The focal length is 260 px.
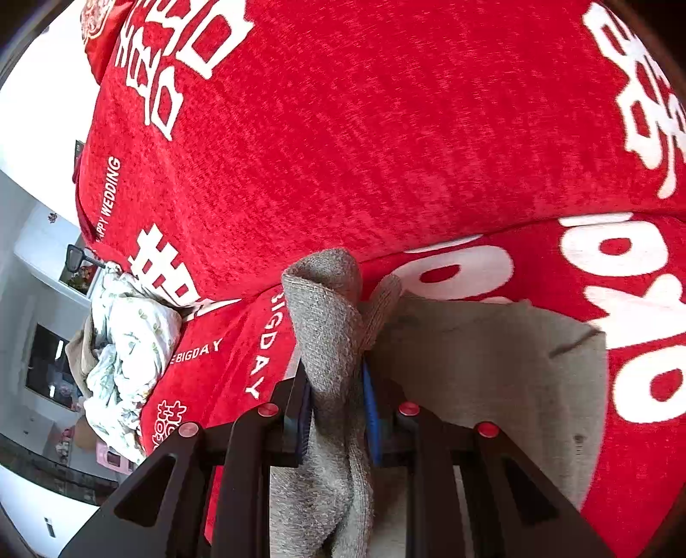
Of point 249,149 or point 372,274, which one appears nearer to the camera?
point 249,149

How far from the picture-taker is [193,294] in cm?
51.9

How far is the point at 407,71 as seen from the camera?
0.121 meters

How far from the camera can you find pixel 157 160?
0.934 feet

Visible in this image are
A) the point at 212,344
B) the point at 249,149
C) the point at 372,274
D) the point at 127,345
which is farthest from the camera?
the point at 127,345

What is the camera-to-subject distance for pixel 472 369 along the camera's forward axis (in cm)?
17.8

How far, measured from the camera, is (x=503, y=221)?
0.654 ft

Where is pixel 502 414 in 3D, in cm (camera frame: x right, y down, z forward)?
(11.7, 8.5, 14.5)

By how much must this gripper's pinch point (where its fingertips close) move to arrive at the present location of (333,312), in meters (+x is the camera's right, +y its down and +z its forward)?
(-0.002, -0.029, -0.026)

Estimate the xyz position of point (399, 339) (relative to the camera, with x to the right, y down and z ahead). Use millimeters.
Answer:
(57, 42, 234)

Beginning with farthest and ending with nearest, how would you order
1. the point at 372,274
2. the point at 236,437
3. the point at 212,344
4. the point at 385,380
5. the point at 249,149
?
the point at 212,344 > the point at 372,274 > the point at 249,149 > the point at 385,380 > the point at 236,437

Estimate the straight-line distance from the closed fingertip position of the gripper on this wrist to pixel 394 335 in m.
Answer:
0.123

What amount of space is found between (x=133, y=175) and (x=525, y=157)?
566 millimetres

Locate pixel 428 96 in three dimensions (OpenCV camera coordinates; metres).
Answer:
(0.061, -0.130, 0.130)

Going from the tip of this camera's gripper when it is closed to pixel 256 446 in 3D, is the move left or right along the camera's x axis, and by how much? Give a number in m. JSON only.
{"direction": "left", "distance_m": 0.023}

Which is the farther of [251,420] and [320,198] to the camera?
[320,198]

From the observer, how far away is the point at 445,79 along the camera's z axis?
0.117m

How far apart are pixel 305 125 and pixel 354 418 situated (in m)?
0.201

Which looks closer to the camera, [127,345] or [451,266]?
[451,266]

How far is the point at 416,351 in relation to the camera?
0.713 ft

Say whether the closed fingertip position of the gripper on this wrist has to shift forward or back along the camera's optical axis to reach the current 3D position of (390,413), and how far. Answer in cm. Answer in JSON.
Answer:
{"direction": "back", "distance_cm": 5.2}

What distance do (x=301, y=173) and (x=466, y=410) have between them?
0.234 meters

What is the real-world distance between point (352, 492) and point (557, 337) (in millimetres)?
173

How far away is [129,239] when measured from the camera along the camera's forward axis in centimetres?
50.5

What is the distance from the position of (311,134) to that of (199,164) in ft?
0.486

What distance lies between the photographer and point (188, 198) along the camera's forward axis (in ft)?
0.979

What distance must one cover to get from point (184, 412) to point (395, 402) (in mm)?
548
